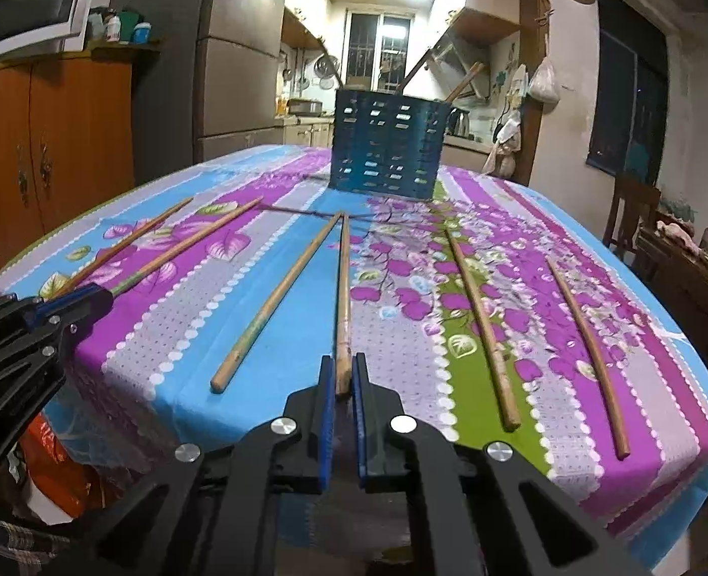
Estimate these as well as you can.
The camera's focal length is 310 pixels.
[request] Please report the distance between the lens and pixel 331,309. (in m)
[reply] about 0.183 m
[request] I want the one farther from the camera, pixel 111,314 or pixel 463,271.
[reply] pixel 463,271
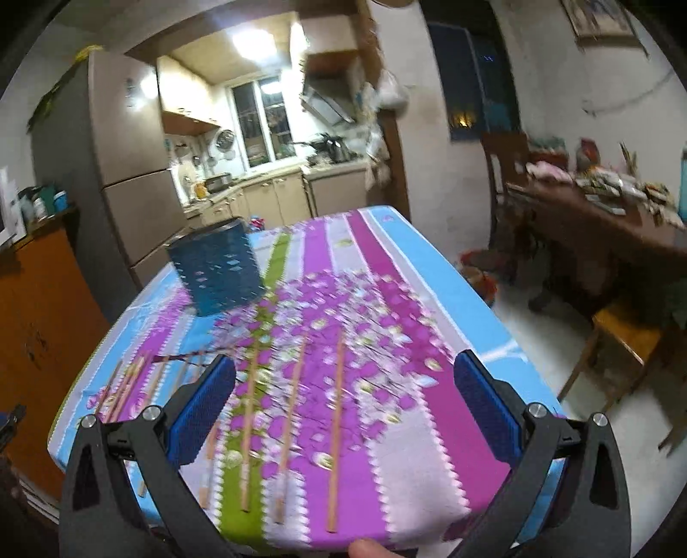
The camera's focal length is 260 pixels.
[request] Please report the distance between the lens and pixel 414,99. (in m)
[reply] about 1.267 m
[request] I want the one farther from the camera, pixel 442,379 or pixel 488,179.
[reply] pixel 488,179
